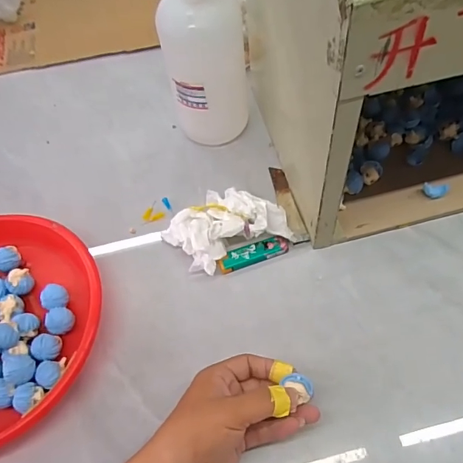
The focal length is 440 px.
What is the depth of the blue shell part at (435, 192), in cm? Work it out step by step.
Opposite edges: (421, 189), (449, 191)
True size ~ 3.2 cm
Size in the image = sqrt((449 - 421)**2 + (191 - 189)**2) = 28 px
Distance from the camera = focal length * true size / size in the image = 440 * 3.2 / 28 = 50.3 cm
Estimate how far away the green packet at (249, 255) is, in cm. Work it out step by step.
Opposite edges: (218, 266), (288, 242)
True size ~ 8.4 cm
Size in the image = sqrt((288 - 218)**2 + (266 - 242)**2) = 74 px
Distance from the camera = focal length * true size / size in the image = 440 * 8.4 / 74 = 49.9 cm
